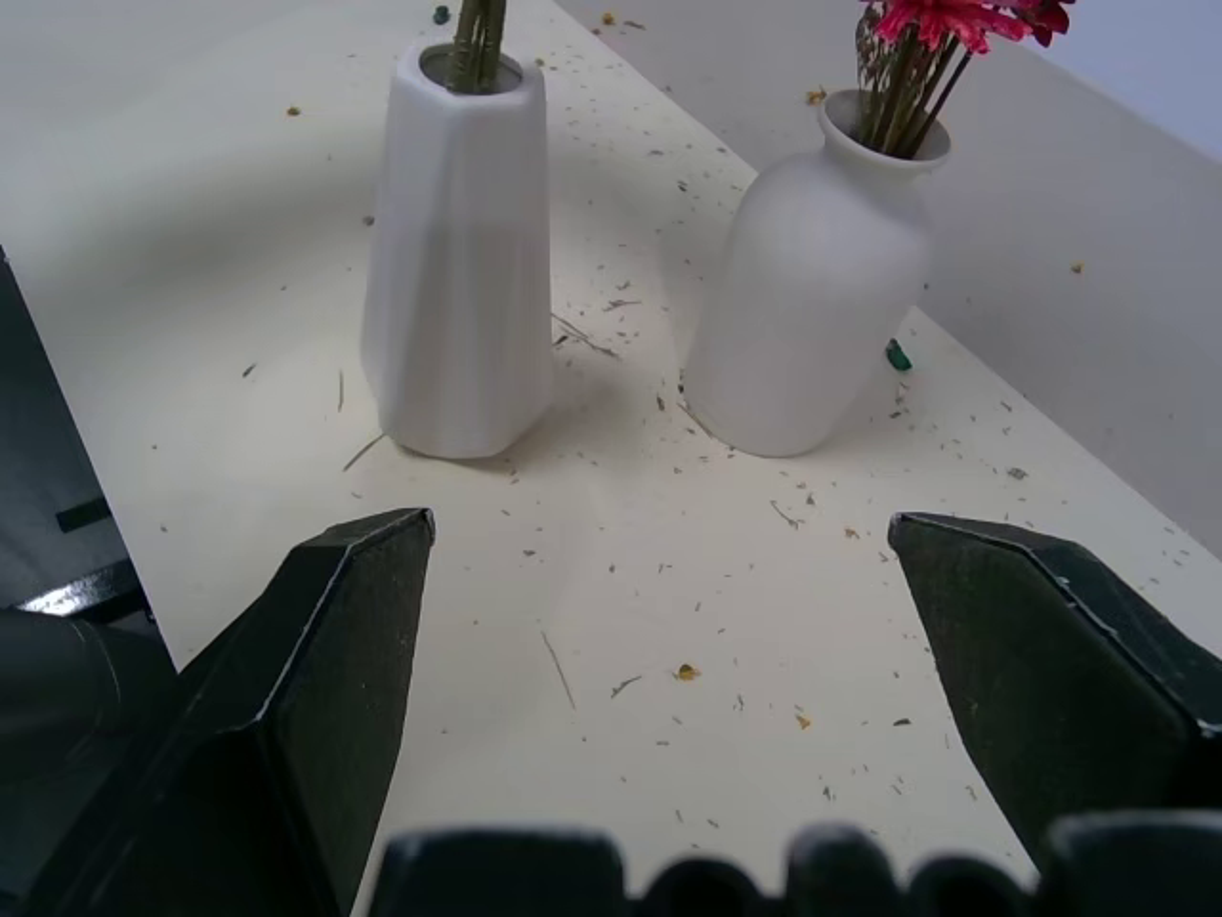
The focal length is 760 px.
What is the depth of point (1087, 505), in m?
0.363
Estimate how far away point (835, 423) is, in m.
0.340
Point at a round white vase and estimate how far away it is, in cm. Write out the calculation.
Location: (829, 249)
Opposite edges: (731, 242), (904, 313)
Size in the image = √((904 - 731)² + (313 - 242)²) = 187 px
True size ≈ 7.0 cm
Depth = focal length · true size / size in the image = 760 · 7.0 / 187 = 28.4 cm
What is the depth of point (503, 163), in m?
0.222
